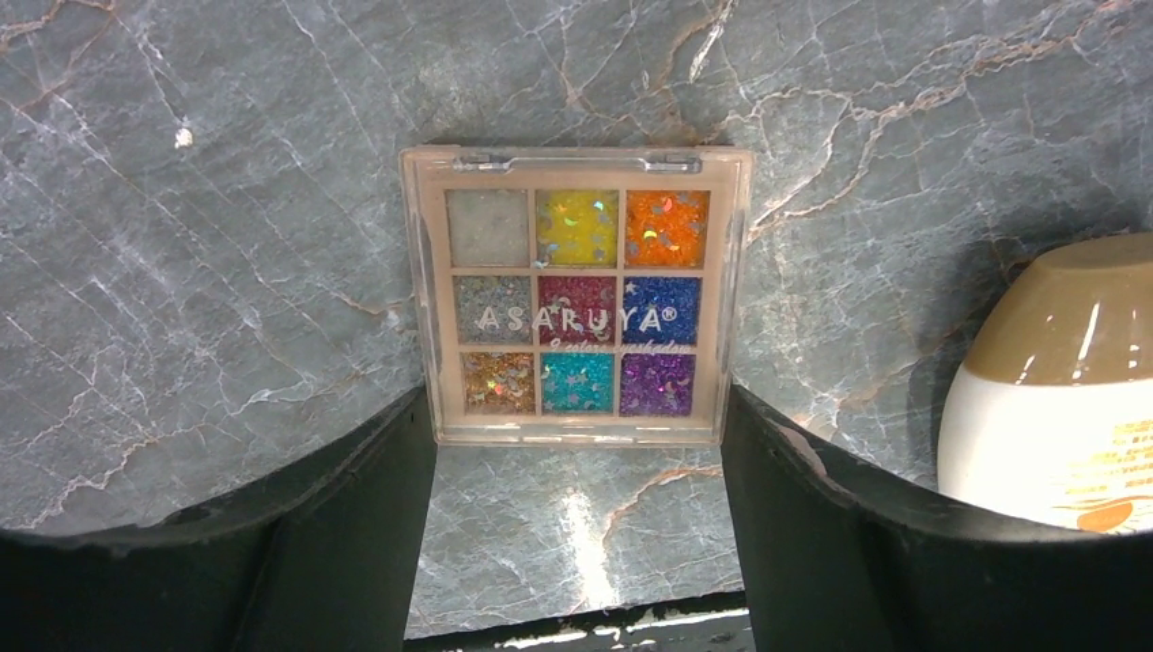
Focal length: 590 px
**For a 4 centimeters opening, is the multicolour eyeshadow palette narrow enough?
[A] No
[B] Yes**
A

**Let me know the depth of the multicolour eyeshadow palette.
[A] 13.0 centimeters
[B] 52.2 centimeters
[C] 6.5 centimeters
[D] 26.0 centimeters**
A

